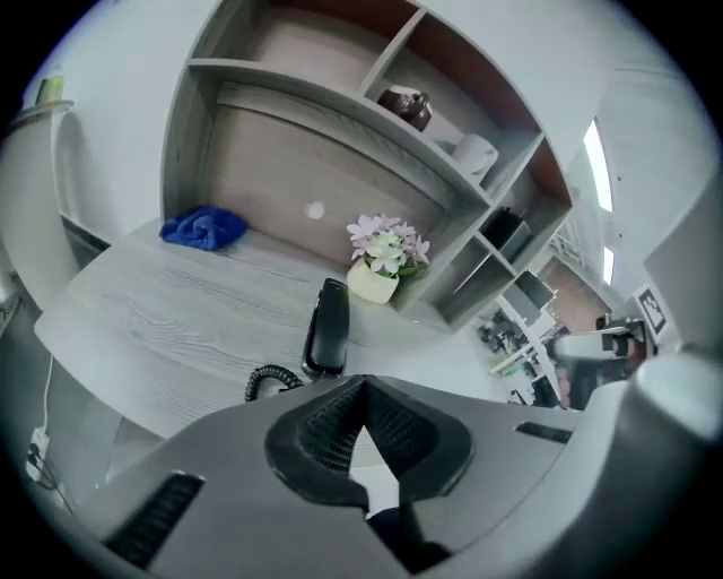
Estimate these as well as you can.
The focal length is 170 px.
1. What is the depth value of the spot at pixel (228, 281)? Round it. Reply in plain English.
From where the picture was taken, the spot at pixel (228, 281) is about 26 cm away.
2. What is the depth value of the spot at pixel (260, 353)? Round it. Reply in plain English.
From where the picture was taken, the spot at pixel (260, 353) is about 21 cm away.
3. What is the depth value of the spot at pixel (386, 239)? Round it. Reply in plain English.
From where the picture was taken, the spot at pixel (386, 239) is about 33 cm away.
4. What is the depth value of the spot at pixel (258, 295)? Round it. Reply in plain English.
From where the picture was taken, the spot at pixel (258, 295) is about 28 cm away.
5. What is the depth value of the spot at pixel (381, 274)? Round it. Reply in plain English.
From where the picture was taken, the spot at pixel (381, 274) is about 38 cm away.
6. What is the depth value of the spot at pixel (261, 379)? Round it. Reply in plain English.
From where the picture was taken, the spot at pixel (261, 379) is about 18 cm away.
